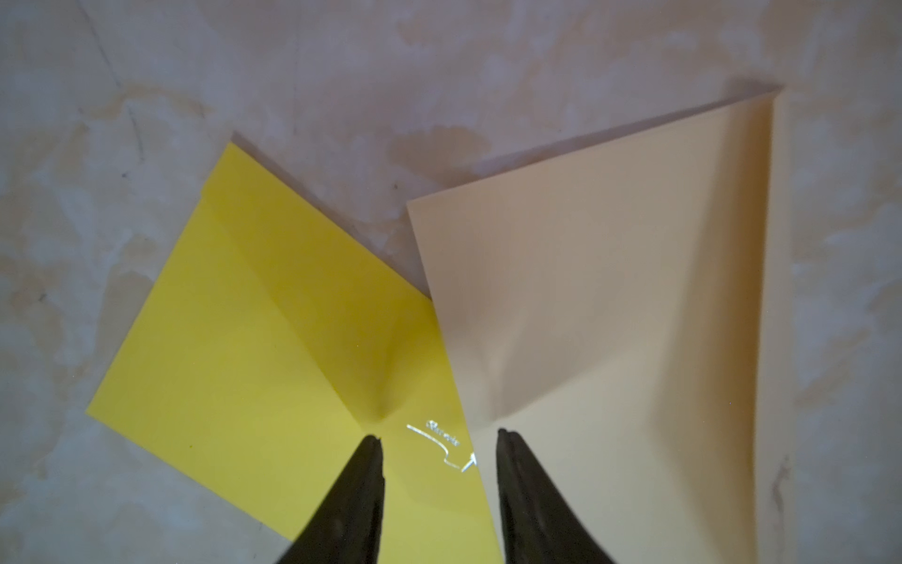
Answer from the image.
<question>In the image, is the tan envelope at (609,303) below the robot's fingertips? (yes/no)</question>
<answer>No.</answer>
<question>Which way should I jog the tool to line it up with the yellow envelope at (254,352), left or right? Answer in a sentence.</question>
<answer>Horizontally, the yellow envelope at (254,352) is offset from the gripper to the left.</answer>
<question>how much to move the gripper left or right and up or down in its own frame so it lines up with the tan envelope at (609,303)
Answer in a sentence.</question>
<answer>To line the gripper up with the tan envelope at (609,303) in its own frame, it should move 0.055 meters right and 0.033 meters up.</answer>
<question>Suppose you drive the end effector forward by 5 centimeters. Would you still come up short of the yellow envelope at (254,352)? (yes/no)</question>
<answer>no</answer>
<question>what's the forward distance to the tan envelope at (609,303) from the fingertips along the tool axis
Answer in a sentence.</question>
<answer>Ignoring sideways offset, the tan envelope at (609,303) is ahead of the fingertips along the gripper's axis by 0.026 meters.</answer>
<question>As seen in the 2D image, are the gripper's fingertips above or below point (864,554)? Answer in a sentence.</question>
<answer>The gripper's fingertips appear above point (864,554) in the 2D image.</answer>
